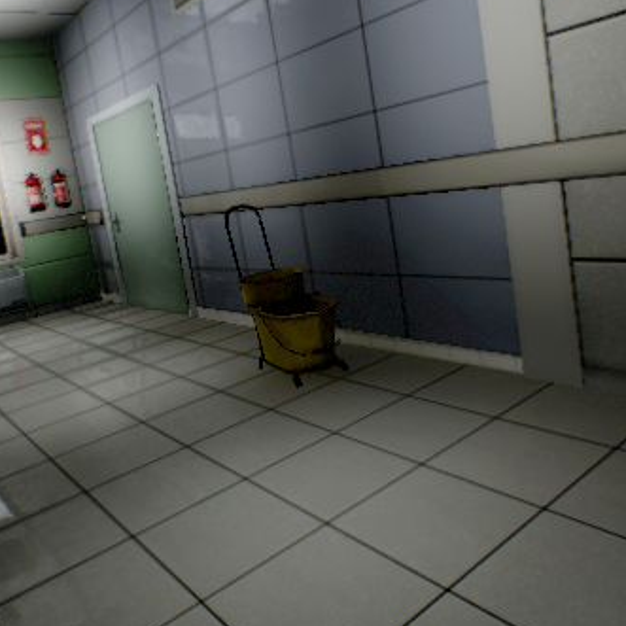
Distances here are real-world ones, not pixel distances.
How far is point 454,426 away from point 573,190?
1.17 metres

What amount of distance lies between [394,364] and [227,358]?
123cm

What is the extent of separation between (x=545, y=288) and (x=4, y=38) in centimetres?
664

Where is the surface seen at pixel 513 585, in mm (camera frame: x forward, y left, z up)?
(1792, -534, -721)

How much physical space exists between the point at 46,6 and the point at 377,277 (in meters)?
4.67

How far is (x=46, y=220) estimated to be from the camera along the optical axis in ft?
23.0

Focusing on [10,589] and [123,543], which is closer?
[10,589]

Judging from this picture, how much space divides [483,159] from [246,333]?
2495 millimetres

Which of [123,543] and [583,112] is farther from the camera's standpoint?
[583,112]

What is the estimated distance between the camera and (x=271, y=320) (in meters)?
3.47

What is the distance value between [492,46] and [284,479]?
2144mm

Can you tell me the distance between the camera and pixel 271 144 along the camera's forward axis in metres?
4.22

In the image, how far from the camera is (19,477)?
9.38 feet

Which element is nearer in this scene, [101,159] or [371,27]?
[371,27]

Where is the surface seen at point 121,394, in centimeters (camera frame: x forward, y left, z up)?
(383, 122, -49)

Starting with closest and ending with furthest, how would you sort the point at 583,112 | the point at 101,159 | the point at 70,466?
1. the point at 583,112
2. the point at 70,466
3. the point at 101,159

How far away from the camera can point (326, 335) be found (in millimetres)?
3475

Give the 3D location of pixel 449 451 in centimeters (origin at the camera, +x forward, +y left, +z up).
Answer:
(256, -53, -53)

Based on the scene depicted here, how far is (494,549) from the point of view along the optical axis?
6.38 feet

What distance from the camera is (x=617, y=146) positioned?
2488mm

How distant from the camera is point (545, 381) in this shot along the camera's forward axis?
3.10 meters

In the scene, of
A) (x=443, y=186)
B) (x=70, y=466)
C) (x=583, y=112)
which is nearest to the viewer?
(x=583, y=112)

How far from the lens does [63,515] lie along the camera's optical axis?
247 centimetres
